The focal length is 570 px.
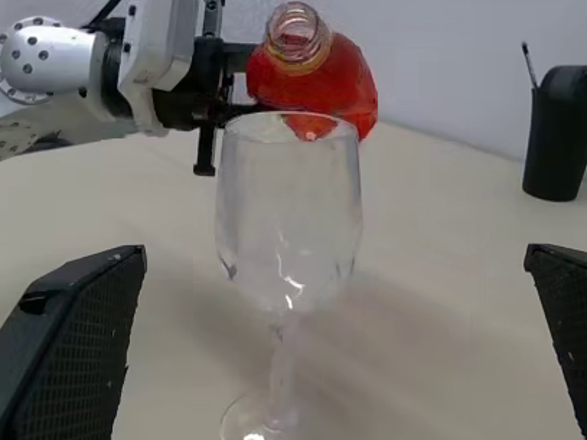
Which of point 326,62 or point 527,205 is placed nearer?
point 326,62

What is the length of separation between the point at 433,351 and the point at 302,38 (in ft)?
0.756

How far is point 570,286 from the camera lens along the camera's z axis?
0.300 ft

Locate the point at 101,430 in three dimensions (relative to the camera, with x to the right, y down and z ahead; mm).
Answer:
(-27, 30, 80)

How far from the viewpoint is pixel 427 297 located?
0.459 meters

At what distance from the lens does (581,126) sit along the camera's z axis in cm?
62.2

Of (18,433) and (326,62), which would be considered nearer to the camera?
(18,433)

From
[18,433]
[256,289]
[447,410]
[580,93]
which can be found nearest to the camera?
[18,433]

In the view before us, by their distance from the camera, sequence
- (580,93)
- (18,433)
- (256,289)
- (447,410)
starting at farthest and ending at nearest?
(580,93) > (447,410) > (256,289) > (18,433)

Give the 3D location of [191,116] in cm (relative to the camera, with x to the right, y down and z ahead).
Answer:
(-5.9, -6.0, 32.6)

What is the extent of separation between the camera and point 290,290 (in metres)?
0.260

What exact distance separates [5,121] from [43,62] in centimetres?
4.6

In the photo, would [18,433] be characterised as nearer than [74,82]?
Yes

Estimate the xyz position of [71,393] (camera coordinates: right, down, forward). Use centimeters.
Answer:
(-2.8, 2.2, 7.1)

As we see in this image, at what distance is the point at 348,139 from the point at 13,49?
0.195 metres

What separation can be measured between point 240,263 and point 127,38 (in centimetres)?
12.2

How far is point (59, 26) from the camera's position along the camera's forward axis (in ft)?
1.053

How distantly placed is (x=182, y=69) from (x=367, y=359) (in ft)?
0.735

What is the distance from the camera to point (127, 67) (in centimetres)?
27.4

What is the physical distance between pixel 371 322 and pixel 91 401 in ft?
1.185

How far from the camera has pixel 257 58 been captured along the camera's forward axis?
30.7 cm

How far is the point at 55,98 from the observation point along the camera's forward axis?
32.3 cm

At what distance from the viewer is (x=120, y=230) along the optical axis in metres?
0.542
